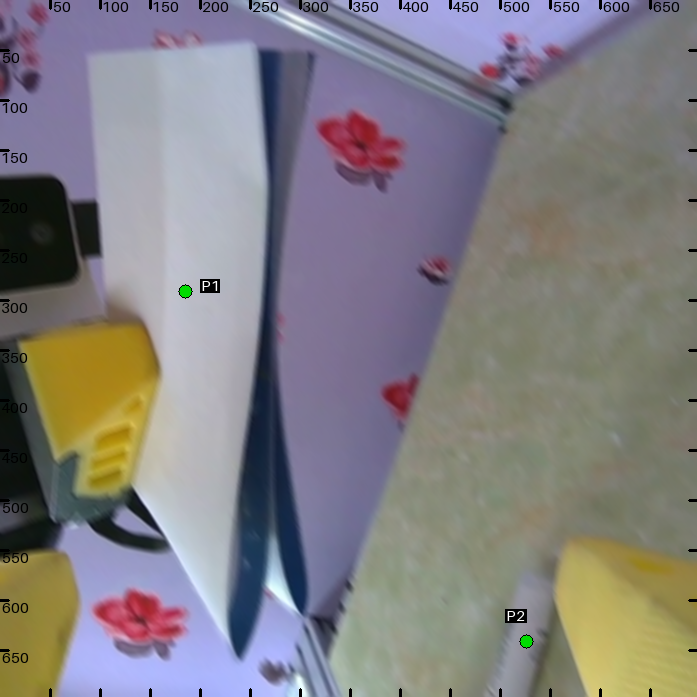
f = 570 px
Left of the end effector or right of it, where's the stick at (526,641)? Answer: right
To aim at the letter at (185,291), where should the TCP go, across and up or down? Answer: left 0.028 m and up 0.031 m
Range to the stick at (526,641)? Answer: 0.362 m
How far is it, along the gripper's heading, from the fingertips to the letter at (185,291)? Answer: 0.050 m
